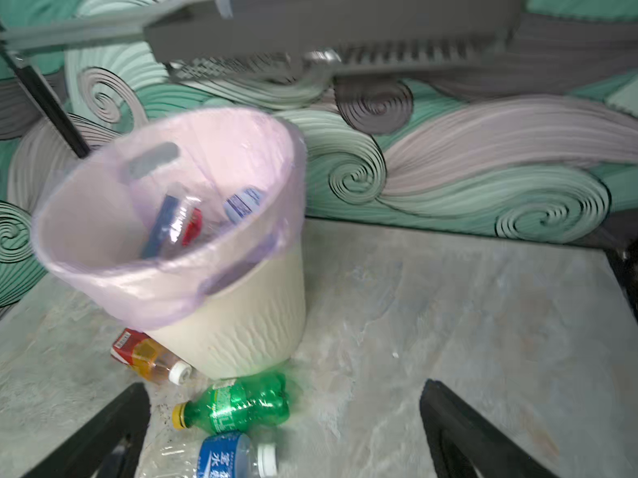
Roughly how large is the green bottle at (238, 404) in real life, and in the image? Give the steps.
True size ≈ 16.1 cm
Edges: (172, 418), (286, 395)
Size in pixels = √((286 − 172)² + (418 − 395)²) = 116 px
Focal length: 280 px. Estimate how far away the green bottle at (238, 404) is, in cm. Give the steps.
Distance from the camera = focal length × true size ÷ size in pixels = 280 × 16.1 ÷ 116 = 38.9 cm
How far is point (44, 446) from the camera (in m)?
0.419
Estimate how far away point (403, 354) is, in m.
0.417
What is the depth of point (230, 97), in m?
0.534
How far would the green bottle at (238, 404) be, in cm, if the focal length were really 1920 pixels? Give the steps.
Distance from the camera = focal length × true size ÷ size in pixels = 1920 × 16.1 ÷ 116 = 266.5 cm
